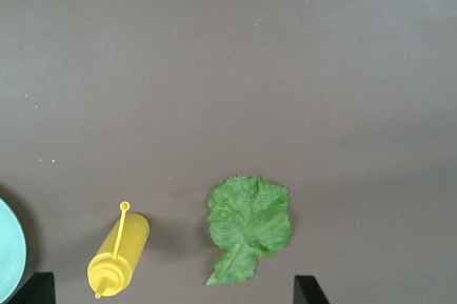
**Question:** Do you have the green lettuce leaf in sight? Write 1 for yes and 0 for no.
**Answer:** 1

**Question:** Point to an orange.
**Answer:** I can't find the orange in this picture.

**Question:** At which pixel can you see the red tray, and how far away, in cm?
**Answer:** I can't spot any red tray.

